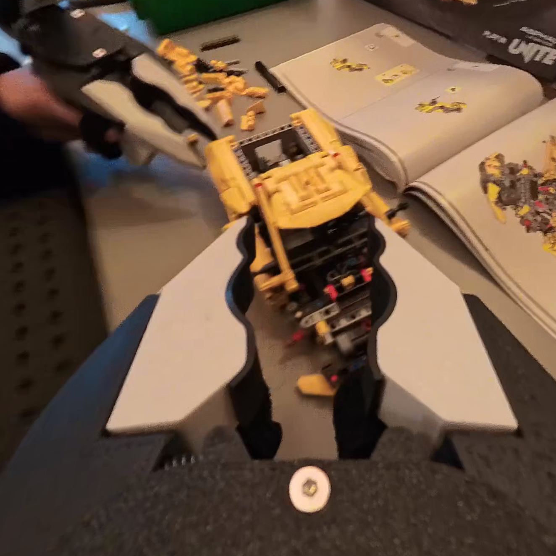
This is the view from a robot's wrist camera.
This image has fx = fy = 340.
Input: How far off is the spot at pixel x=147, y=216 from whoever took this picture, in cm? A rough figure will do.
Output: roughly 34 centimeters
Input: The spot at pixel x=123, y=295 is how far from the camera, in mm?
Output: roughly 301 millimeters
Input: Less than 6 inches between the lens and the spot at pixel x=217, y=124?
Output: no
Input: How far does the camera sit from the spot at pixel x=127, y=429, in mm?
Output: roughly 67 millimeters
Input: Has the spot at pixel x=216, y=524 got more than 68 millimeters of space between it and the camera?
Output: no
